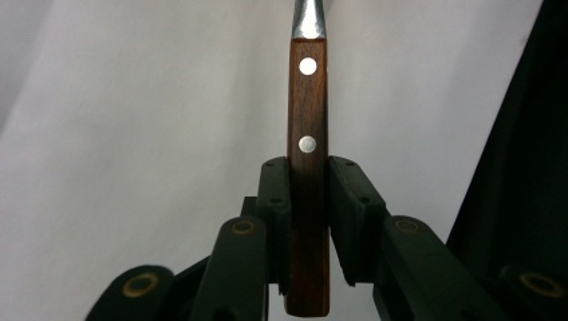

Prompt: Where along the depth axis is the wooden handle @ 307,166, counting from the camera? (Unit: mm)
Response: That's 88 mm.

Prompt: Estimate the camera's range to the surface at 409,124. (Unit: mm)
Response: The camera is 142 mm from the surface at 409,124.

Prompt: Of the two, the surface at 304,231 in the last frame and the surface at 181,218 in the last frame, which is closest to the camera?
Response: The surface at 304,231 in the last frame is closest.

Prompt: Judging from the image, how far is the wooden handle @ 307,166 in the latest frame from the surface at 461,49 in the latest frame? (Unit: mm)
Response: About 116 mm, straight-line.

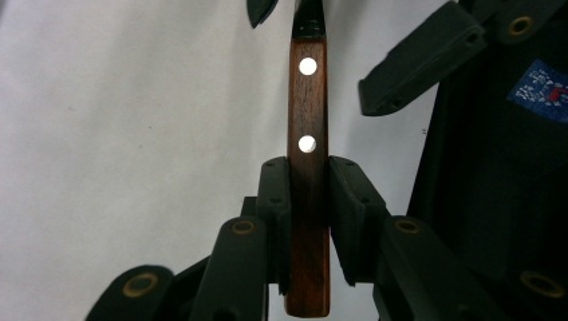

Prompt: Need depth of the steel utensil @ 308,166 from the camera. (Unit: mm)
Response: It's 89 mm away.

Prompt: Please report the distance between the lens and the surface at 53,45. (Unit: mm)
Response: Somewhere near 137 mm.

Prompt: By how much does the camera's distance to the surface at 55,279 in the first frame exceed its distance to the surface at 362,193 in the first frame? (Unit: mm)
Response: Just about 58 mm.

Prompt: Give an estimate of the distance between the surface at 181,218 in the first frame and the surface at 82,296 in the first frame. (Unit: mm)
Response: Approximately 56 mm.

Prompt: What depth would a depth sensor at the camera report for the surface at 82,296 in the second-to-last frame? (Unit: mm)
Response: About 131 mm from the camera.

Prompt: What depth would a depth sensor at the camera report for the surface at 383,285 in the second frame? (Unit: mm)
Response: The camera is 65 mm from the surface at 383,285 in the second frame.

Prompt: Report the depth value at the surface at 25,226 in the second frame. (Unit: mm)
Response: Approximately 133 mm.

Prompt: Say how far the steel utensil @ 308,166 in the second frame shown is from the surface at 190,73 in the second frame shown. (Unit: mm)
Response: Close to 91 mm.

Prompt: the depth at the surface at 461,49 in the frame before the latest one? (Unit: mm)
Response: It's 145 mm away.

